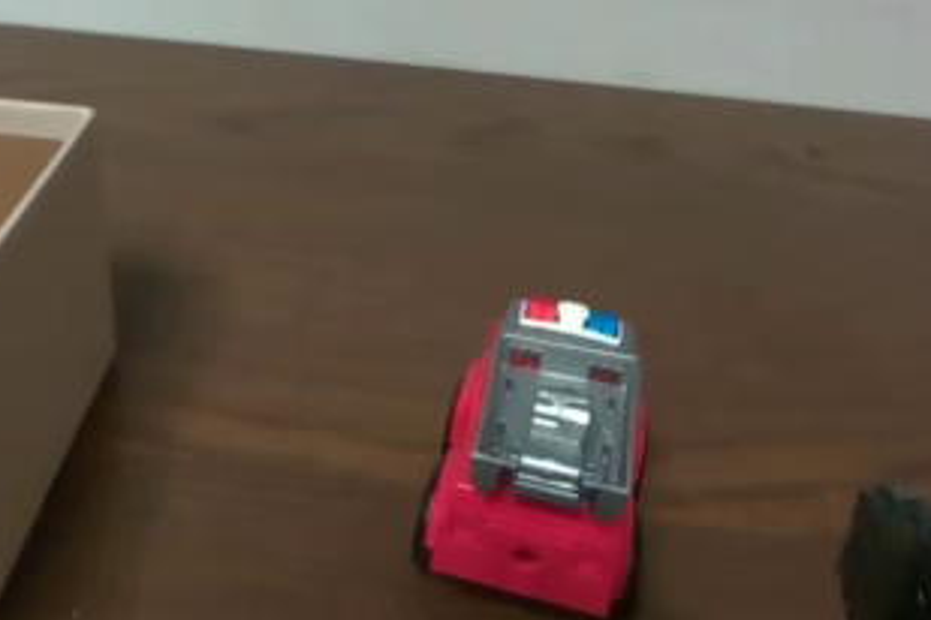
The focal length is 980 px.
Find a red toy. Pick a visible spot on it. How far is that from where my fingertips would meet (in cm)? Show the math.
Where the fingertips would meet: at (374, 556), depth ≈ 9.5 cm
Red toy: at (528, 522), depth ≈ 24.7 cm
Forward = object depth − fingertip depth = 24.7 − 9.5 = 15.2 cm
Right of the fingertips ≈ 3.9 cm
Down from the fingertips ≈ 4.7 cm
Total distance = √(forward² + right² + down²) = √(15.2² + 3.9² + 4.7²) = 16.4 cm
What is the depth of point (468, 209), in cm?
47.1
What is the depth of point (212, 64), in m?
0.595
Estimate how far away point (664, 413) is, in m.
0.355
